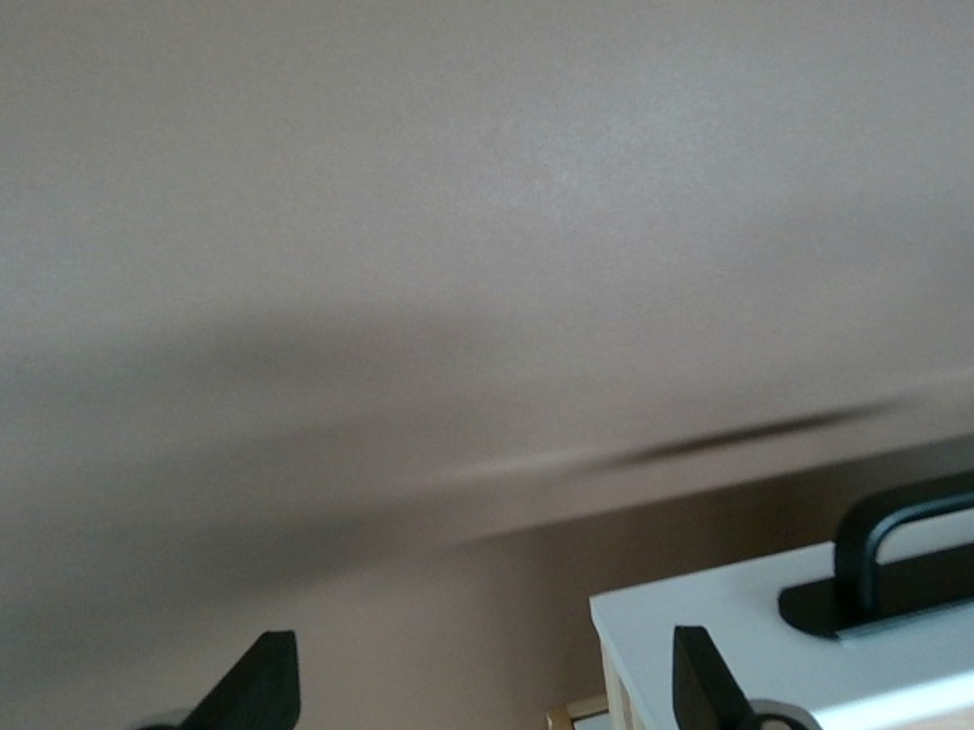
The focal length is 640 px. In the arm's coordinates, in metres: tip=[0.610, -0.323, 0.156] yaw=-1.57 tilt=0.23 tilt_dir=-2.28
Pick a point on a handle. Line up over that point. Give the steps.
Handle: pixel (932, 542)
Going straight down, the gripper lands at: (452, 450)
Error right in the image ≈ 0.169 m
Error up in the image ≈ -0.009 m
Image right, in the arm's axes = (cos(yaw), sin(yaw)) = (cos(-1.57), sin(-1.57)) = (0.001, -1.000)
Image up, in the arm's axes = (-sin(yaw), cos(yaw)) = (1.000, 0.001)
Move = error right × image right + error up × image up = 0.169 × (0.001, -1.000) + (-0.009) × (1.000, 0.001) = (-0.009, -0.169) m
Goal = tip + move = (0.610, -0.323) + (-0.009, -0.169) = (0.601, -0.492) m
Length of the move = √((-0.009)² + (-0.169)²) = 0.169 m
Lined up before moving (within 0.02 m)? 0.169 ≥ 0.02, so no
